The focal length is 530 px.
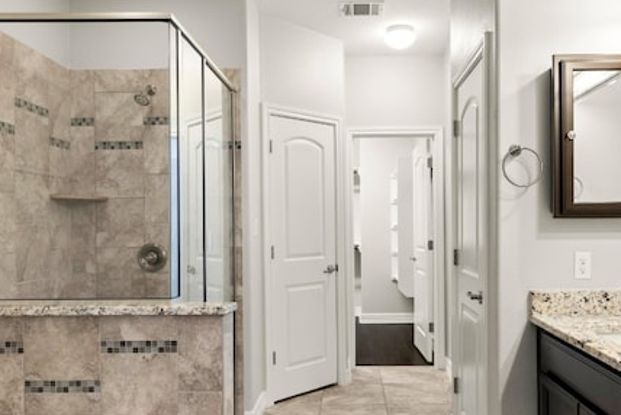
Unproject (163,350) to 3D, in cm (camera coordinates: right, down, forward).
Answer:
(-54, 53, 198)

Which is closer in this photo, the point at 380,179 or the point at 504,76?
the point at 504,76

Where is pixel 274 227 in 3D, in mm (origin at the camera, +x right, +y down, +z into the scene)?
(-246, 143, 3763)

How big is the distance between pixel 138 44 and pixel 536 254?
2.10 metres

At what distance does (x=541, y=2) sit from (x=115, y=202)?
7.44 feet

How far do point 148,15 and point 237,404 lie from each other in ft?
7.45

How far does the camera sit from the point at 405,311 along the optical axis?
22.5 feet

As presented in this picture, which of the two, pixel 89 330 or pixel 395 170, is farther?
pixel 395 170

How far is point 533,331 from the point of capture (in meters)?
2.10

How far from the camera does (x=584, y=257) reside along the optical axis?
2098mm

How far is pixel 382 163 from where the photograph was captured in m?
7.20

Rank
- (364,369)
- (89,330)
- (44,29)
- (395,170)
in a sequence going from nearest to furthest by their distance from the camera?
1. (89,330)
2. (44,29)
3. (364,369)
4. (395,170)

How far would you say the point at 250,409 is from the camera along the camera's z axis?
10.8 ft

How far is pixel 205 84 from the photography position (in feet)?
9.07

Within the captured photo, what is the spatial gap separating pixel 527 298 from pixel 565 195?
1.47 feet

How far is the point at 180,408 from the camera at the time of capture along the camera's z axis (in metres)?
1.96

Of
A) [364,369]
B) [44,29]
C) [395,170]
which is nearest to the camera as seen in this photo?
[44,29]

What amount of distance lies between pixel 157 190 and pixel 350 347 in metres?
2.37

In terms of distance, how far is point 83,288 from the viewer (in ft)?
8.79

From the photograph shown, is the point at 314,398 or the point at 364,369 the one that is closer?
the point at 314,398

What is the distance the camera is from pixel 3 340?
6.57 feet

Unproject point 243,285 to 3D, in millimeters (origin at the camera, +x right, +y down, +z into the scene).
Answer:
(-423, 496, 3363)

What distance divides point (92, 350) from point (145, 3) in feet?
7.88
